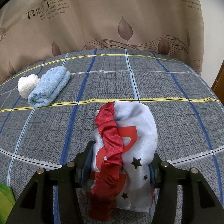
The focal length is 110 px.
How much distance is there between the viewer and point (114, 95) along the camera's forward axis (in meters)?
0.18

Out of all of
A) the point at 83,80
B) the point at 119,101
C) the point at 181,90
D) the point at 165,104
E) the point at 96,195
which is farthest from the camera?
the point at 83,80

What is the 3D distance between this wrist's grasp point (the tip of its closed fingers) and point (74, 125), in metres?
0.07

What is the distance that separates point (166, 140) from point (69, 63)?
0.33 meters

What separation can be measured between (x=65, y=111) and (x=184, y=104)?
0.21 meters

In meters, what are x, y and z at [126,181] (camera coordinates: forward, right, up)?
(0.072, 0.011, -0.056)

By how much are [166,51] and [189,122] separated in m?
0.35

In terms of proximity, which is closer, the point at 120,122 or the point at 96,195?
the point at 96,195

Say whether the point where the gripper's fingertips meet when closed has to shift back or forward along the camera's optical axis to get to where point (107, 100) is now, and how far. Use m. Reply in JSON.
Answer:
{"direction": "forward", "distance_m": 0.048}

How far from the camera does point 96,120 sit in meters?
0.11

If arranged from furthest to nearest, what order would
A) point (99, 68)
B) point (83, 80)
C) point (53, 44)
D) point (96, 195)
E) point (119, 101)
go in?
1. point (53, 44)
2. point (99, 68)
3. point (83, 80)
4. point (119, 101)
5. point (96, 195)

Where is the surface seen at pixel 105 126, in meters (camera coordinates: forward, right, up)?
(0.098, -0.006, -0.014)

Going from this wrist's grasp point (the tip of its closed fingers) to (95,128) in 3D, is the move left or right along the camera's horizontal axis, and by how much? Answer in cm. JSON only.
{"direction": "left", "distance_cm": 3.0}

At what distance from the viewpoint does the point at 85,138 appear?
0.13 metres

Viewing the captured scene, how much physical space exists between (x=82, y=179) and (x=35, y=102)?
0.597ft

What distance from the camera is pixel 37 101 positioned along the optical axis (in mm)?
169

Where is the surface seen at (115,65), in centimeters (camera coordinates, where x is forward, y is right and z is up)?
(26.5, 0.8, 12.4)

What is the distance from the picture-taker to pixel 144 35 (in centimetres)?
29.7

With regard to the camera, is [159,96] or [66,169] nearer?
[66,169]

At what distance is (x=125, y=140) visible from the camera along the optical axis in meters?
0.09

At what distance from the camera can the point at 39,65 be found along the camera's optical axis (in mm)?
316

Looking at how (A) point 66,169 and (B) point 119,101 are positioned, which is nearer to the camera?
(A) point 66,169

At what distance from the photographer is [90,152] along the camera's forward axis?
9.0 cm

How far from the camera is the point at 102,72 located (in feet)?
0.79

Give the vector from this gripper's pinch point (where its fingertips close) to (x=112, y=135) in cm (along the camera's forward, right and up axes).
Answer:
(-3.4, -0.7, 2.1)

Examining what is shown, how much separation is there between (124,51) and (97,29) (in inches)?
4.98

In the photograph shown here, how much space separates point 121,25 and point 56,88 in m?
0.30
